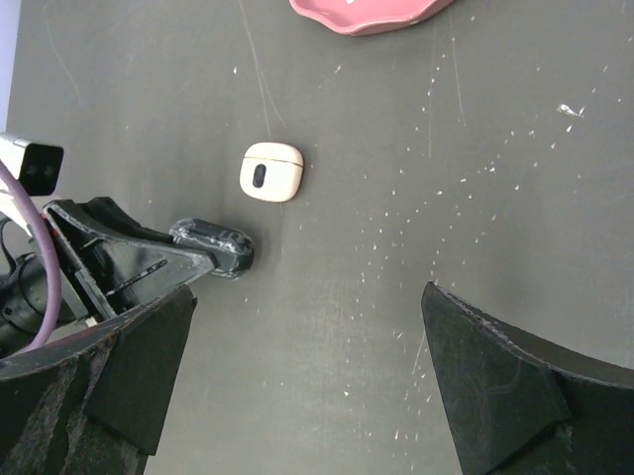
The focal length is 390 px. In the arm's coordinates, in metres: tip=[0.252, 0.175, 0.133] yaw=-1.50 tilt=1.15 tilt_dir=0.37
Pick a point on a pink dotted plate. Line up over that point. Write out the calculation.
Pink dotted plate: at (347, 17)
Going straight down, the gripper lands at: (411, 301)
Offset right in the image: about -0.032 m
Offset up in the image: about 0.207 m
Image right, in the arm's axes = (cos(yaw), sin(yaw)) = (cos(-1.50), sin(-1.50)) = (0.071, -0.997)
Image up, in the arm's axes = (-sin(yaw), cos(yaw)) = (0.997, 0.071)
Move = offset right * image right + offset up * image up = -0.032 * (0.071, -0.997) + 0.207 * (0.997, 0.071) = (0.204, 0.047) m
Goal = tip + move = (0.252, 0.175) + (0.204, 0.047) = (0.456, 0.222) m
Distance to move = sqrt(0.204^2 + 0.047^2) = 0.209 m
Lined up to begin with (within 0.02 m)? 0.209 >= 0.02, so no
